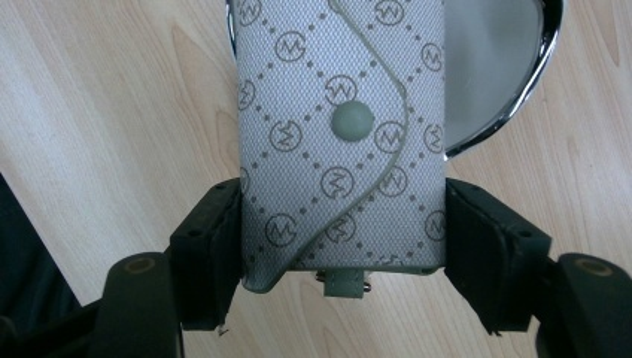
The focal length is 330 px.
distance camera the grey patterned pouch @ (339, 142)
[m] 0.083 metres
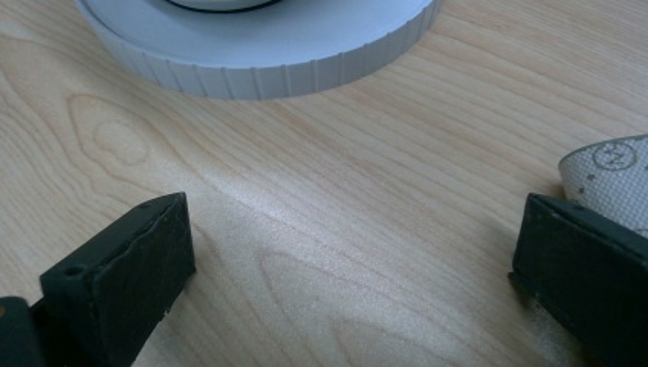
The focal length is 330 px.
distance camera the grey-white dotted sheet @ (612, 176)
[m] 0.085 metres
